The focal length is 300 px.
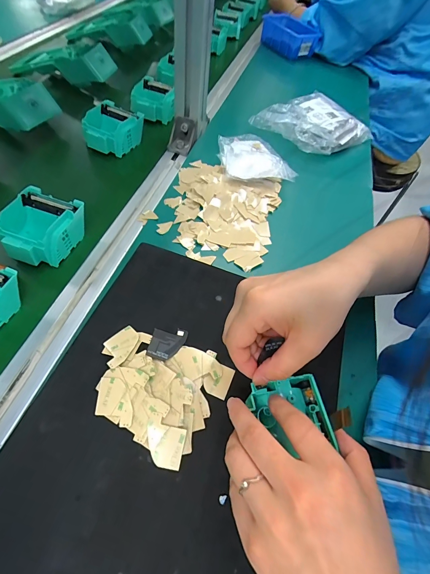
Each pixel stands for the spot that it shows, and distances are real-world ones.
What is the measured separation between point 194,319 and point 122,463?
0.453ft

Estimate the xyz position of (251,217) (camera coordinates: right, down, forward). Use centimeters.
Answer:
(5.1, -9.7, 41.4)

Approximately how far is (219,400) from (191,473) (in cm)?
6.0

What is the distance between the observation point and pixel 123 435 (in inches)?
9.36

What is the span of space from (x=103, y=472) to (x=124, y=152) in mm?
426

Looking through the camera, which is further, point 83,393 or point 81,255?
point 81,255

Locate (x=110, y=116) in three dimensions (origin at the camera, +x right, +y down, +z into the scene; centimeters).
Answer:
(-16.8, -27.4, 47.6)

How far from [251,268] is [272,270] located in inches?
1.06

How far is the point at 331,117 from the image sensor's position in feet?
1.74

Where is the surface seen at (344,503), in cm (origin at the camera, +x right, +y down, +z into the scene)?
(6.9, 11.5, 15.7)

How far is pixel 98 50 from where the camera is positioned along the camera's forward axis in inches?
21.49

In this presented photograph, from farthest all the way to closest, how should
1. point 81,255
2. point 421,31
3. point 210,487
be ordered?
point 421,31 → point 81,255 → point 210,487

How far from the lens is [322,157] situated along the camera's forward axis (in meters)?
0.51

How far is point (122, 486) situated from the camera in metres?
0.22

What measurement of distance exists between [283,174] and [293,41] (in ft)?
1.66

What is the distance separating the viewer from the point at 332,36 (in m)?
0.72

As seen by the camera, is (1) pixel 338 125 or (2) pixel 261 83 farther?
(2) pixel 261 83

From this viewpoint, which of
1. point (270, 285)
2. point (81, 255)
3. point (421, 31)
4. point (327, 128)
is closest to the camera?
point (270, 285)

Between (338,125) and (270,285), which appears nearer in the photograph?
(270,285)

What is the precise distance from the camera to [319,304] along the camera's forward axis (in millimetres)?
205

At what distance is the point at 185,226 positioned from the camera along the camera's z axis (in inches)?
15.37

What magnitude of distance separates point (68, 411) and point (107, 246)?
0.19 meters

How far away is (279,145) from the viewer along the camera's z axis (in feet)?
1.65
